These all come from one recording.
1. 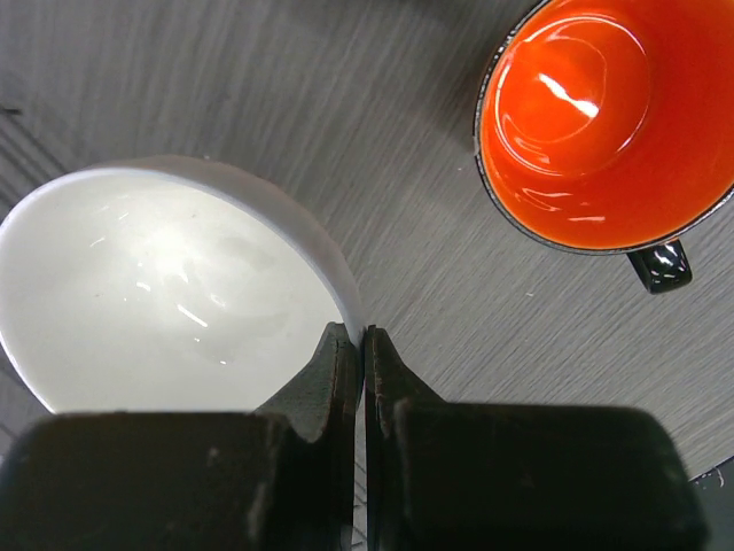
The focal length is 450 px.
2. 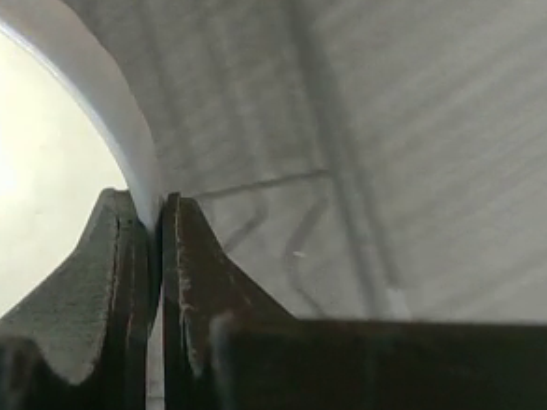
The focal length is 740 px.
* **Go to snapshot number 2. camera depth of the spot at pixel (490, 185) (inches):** 14.1
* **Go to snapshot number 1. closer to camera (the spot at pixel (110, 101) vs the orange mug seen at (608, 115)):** orange mug seen at (608, 115)
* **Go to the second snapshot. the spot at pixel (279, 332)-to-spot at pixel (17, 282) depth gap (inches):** 5.6
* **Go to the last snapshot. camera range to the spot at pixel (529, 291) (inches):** 14.6
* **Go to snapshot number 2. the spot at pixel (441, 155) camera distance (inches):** 14.2
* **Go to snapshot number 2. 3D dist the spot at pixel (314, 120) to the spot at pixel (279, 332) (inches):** 13.3
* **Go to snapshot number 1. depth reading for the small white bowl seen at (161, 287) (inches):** 6.9
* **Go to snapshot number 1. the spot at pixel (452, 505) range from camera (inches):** 1.2
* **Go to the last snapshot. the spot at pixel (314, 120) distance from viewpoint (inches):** 14.6
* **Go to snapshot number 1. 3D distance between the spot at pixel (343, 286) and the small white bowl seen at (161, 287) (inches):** 3.4
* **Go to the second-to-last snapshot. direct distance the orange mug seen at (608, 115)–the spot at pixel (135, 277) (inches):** 8.5
